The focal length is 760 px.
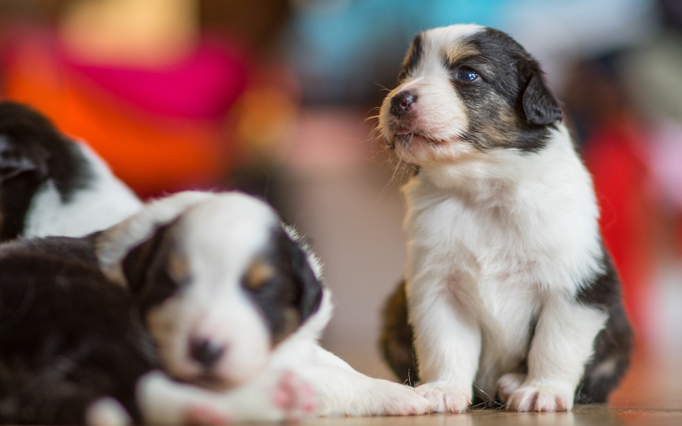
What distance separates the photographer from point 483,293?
8.00ft

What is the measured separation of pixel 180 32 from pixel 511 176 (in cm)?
621

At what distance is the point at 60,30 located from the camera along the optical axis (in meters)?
7.16

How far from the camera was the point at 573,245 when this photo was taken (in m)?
2.42

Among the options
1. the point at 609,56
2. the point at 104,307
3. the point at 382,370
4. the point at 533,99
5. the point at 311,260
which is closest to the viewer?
the point at 104,307

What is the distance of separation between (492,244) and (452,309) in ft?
0.83

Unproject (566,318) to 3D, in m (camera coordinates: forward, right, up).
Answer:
(2.39, 0.71, -0.33)

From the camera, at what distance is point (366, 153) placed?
7.01 m

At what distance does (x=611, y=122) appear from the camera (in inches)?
254

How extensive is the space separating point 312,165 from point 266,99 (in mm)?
783

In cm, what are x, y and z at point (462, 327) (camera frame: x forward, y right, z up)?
(250, 40, -38)

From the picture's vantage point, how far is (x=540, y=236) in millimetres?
2424

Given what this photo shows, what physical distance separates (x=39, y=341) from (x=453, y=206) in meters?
1.45

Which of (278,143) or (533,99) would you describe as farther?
(278,143)

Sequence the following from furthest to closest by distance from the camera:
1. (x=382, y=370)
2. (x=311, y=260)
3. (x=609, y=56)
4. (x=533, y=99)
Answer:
(x=609, y=56), (x=382, y=370), (x=533, y=99), (x=311, y=260)

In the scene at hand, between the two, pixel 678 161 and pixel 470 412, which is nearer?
pixel 470 412

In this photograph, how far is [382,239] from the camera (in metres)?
7.22

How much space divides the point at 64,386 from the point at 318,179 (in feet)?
19.7

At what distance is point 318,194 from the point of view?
7.46 m

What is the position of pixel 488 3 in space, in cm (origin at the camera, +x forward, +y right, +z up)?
(642, 126, 178)

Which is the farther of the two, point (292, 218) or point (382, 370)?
point (292, 218)

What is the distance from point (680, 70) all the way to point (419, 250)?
16.4 feet

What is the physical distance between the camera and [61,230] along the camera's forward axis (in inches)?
106
